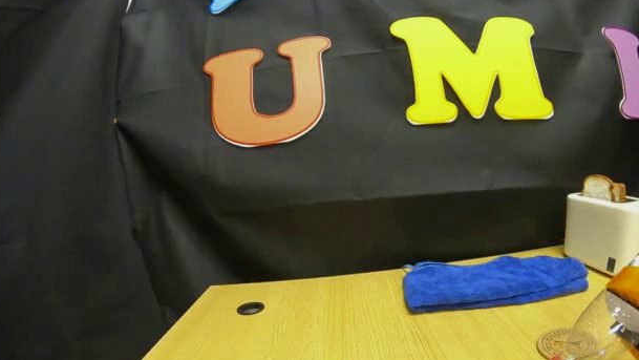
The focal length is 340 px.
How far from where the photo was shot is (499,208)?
0.632 meters

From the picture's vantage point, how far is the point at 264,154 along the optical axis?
27.92 inches

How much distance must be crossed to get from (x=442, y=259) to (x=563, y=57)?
2.052ft

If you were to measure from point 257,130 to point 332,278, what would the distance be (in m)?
0.393

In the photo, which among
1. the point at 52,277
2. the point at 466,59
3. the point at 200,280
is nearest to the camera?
the point at 52,277

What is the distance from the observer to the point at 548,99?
23.63 inches

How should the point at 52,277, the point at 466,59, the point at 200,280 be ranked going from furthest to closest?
1. the point at 200,280
2. the point at 466,59
3. the point at 52,277

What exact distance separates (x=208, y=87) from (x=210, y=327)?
0.592 meters

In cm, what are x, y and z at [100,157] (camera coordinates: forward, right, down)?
(66.7, -51.0, -8.3)

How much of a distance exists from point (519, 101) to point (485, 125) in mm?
109

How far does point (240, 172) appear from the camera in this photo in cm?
71.0

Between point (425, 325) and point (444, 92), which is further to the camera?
point (444, 92)

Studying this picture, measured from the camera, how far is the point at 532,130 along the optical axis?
612 millimetres

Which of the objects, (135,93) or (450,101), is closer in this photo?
(450,101)

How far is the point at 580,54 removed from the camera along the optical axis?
1.867ft

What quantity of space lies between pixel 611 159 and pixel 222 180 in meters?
0.902

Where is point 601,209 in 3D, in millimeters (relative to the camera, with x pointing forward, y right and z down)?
(461, 522, 32)

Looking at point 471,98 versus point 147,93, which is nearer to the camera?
point 471,98

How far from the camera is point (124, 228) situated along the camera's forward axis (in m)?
0.688

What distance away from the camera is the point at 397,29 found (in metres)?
0.669

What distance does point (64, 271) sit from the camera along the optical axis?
52.3cm

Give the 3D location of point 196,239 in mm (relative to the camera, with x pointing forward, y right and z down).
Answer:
(741, -291, 151)

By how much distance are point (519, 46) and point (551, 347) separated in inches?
26.95
